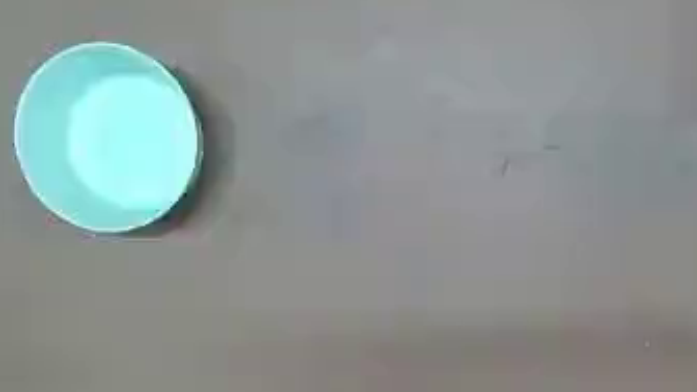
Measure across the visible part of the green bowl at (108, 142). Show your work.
Actual size: about 12.0 cm
Opposite edges: (107, 44), (107, 231)
Size in pixels = 231 - 44 = 187 px
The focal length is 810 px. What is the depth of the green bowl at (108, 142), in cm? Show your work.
Depth = focal length * actual size / size in pixels = 810 * 12.0 / 187 = 52.0 cm
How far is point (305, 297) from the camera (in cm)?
56.7
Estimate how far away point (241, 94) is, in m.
0.547
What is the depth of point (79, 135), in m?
0.548
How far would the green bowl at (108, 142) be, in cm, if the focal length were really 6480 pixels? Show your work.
Depth = focal length * actual size / size in pixels = 6480 * 12.0 / 187 = 415.8 cm
